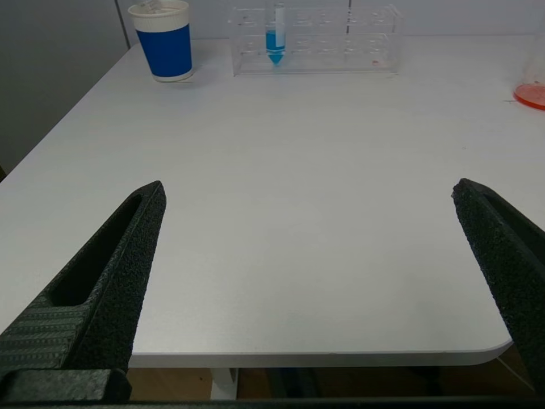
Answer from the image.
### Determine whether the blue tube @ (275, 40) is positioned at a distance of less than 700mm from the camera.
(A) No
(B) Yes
(B) Yes

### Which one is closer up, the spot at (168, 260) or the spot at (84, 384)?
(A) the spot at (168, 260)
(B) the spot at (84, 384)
(B) the spot at (84, 384)

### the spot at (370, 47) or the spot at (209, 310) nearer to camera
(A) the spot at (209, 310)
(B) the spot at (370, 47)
(A) the spot at (209, 310)

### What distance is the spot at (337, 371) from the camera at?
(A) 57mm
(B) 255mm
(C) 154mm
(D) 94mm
(B) 255mm

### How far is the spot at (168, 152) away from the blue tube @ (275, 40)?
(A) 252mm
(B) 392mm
(A) 252mm

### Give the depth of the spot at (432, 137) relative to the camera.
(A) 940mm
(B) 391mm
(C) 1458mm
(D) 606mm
(B) 391mm

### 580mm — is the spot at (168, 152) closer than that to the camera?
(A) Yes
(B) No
(A) Yes

